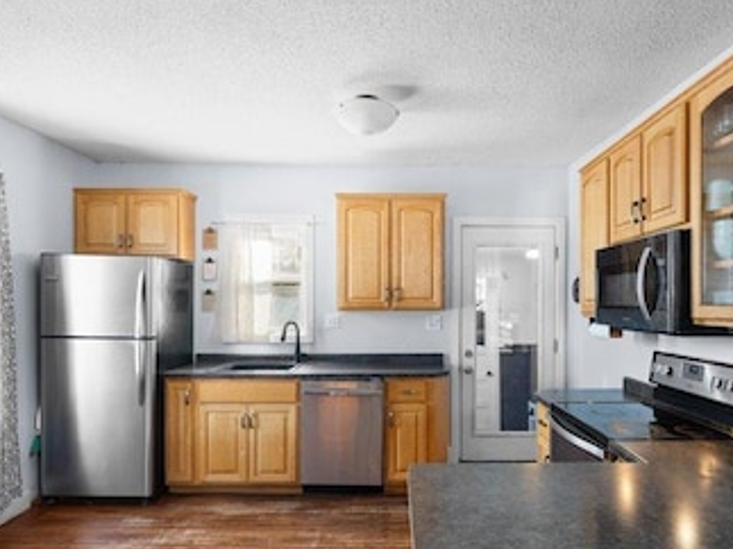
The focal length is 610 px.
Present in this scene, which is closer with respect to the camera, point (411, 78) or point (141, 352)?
point (411, 78)

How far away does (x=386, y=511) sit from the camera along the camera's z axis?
3726 millimetres

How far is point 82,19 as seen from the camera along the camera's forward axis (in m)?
2.42

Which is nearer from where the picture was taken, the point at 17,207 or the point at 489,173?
the point at 17,207

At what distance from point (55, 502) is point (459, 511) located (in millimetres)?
3583

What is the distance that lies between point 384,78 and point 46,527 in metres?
3.13

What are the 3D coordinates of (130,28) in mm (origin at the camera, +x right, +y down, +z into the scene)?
(-892, -931, 2473)

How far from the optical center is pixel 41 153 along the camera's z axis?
414 centimetres

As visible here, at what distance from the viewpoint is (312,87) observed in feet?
9.97

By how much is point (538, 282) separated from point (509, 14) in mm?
2731

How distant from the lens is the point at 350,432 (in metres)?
4.02

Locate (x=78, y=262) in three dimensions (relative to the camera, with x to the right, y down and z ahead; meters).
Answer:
(-1.79, -0.06, 3.97)

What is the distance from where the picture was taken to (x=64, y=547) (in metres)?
3.26

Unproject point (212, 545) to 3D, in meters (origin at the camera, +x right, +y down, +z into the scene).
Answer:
(-0.82, 1.47, 3.25)

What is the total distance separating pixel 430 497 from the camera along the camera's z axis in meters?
1.43

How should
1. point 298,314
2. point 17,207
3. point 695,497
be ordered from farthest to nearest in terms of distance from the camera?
point 298,314 > point 17,207 > point 695,497

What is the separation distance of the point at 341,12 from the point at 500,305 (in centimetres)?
289

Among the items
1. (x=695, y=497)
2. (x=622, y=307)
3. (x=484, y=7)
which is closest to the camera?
(x=695, y=497)

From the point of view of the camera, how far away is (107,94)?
10.6 ft

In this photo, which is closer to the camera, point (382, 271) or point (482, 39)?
point (482, 39)

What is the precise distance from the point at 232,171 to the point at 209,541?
2658 mm

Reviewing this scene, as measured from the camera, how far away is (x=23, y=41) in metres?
2.66

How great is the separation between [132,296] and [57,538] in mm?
1450
